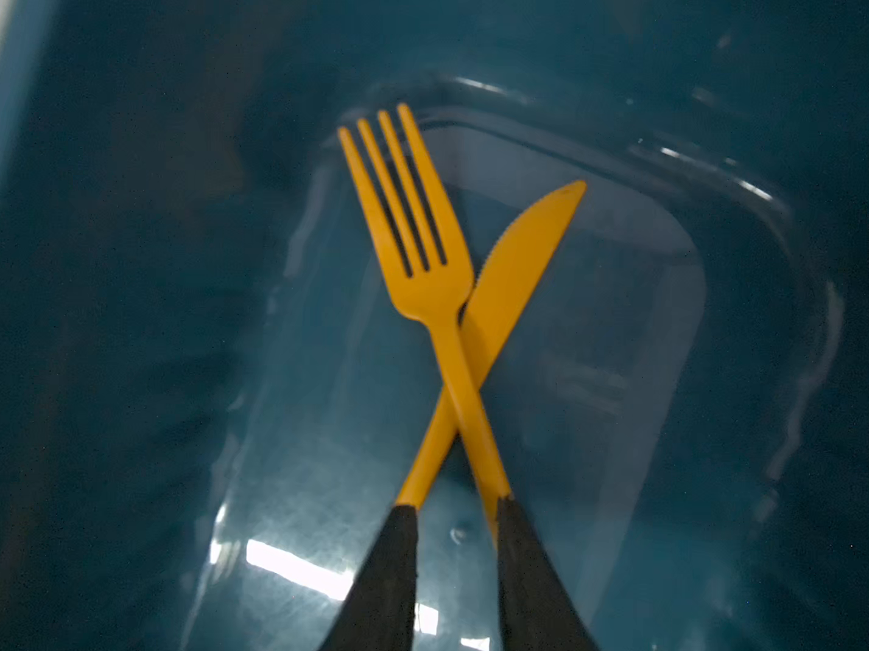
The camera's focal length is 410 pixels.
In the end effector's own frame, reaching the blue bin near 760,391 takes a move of 7.9 cm right, 2.0 cm up and 1.8 cm forward.
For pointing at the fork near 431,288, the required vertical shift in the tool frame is up.
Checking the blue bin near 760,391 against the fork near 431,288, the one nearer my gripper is the fork.
